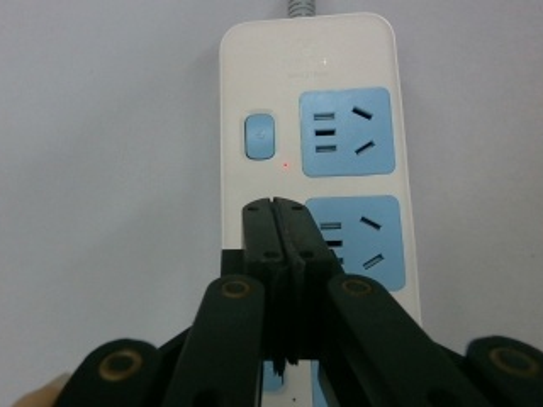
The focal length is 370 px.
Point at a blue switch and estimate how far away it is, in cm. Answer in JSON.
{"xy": [258, 122], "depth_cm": 14.5}
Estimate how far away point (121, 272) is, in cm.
17.1
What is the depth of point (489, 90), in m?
0.168
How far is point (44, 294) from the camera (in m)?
0.174
